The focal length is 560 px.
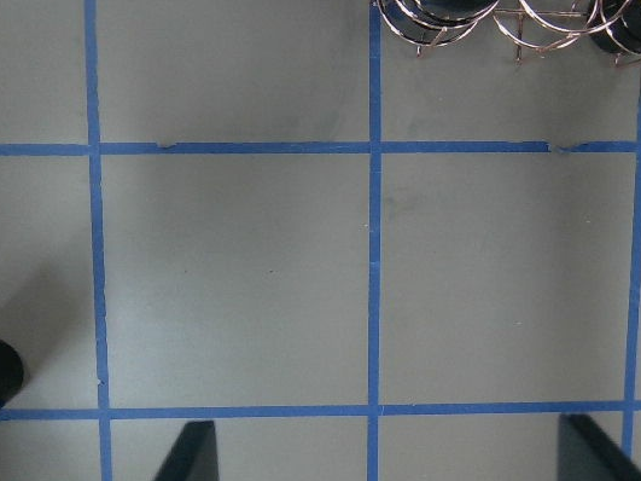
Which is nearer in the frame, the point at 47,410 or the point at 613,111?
the point at 613,111

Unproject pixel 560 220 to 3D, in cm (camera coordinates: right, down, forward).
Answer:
(21.6, -1.8, 49.2)

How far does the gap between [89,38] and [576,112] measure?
0.427 m

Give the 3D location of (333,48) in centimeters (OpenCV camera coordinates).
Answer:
(1.1, -16.5, 47.5)

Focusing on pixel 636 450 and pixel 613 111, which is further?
pixel 636 450

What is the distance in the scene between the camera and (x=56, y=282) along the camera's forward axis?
508 millimetres

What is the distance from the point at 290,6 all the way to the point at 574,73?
0.254m

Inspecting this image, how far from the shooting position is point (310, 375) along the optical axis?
1.691 feet

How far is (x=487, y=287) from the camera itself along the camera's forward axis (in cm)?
50.1

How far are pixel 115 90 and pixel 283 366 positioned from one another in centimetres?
28.4

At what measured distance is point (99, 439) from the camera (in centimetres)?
52.7

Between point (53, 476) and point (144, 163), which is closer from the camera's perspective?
point (144, 163)

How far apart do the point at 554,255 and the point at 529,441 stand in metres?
0.177

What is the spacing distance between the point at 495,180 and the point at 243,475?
35.5cm

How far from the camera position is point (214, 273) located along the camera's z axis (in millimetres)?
504

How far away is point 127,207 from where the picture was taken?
497 mm

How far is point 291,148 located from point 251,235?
0.278ft

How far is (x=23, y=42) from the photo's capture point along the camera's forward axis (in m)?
0.480

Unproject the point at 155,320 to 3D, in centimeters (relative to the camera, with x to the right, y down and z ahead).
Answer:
(-14.8, 7.2, 51.1)

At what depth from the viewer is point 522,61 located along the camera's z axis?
47.3 cm

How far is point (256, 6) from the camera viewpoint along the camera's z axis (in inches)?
18.58
